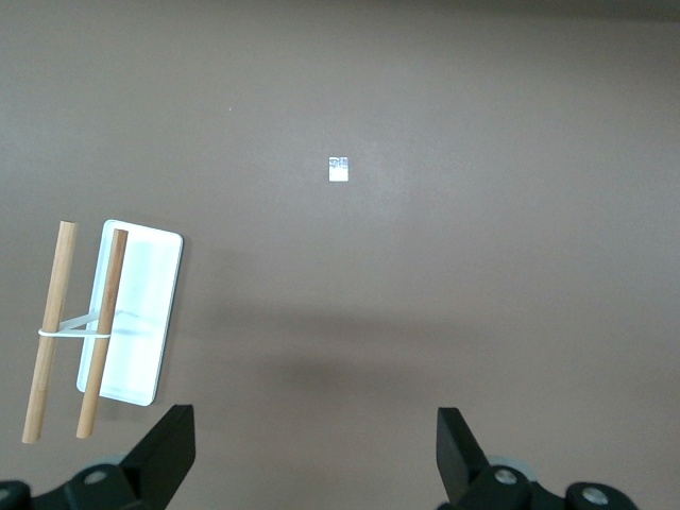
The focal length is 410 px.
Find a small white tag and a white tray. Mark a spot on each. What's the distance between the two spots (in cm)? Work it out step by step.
Small white tag: at (338, 165), depth ≈ 53.5 cm
White tray: at (152, 250), depth ≈ 54.4 cm
Gap in the image plane ≈ 27.0 cm
Depth gap = 54.4 - 53.5 = 0.9 cm
Straight-line distance = √(gap in the image plane² + depth gap²) = √(27.0² + 0.9²) = 27.0 cm
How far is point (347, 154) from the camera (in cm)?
53.4
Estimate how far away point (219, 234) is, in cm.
54.5
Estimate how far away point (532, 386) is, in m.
0.55
